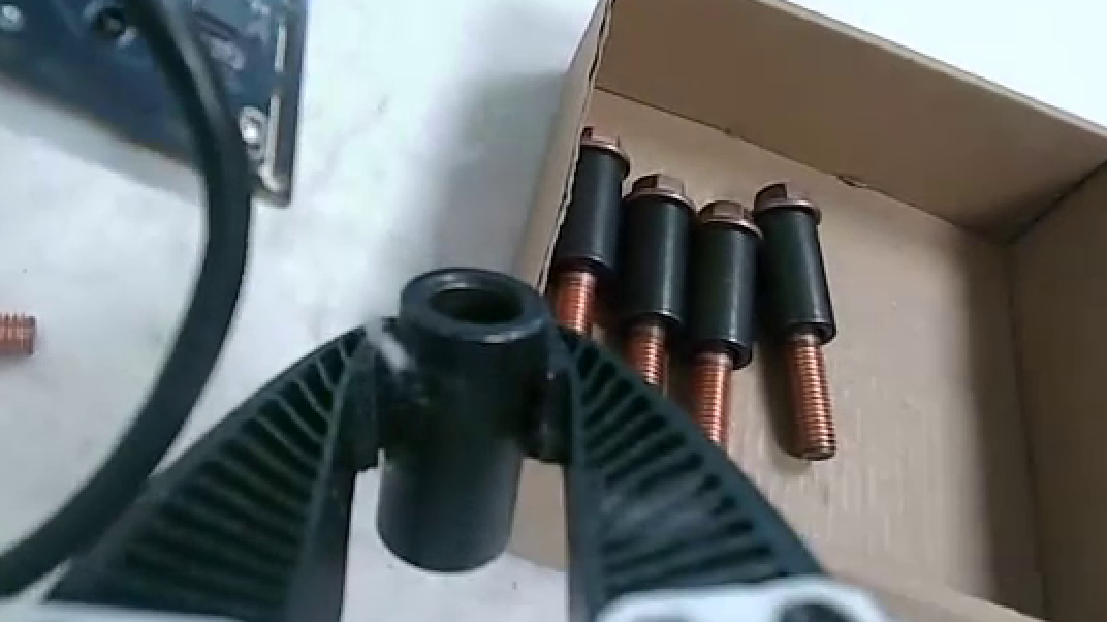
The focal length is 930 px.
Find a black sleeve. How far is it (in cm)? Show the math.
Pixel: (459, 445)
Edge pixels: (468, 569), (474, 269)
Span in the image = sqrt((474 - 468)^2 + (569 - 269)^2) = 300 px
Actual span: about 4.3 cm
Distance = focal length * actual span / span in the image = 930 * 4.3 / 300 = 13.3 cm
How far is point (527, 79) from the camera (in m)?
0.278
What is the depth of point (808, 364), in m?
0.232
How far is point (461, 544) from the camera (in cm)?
13.2
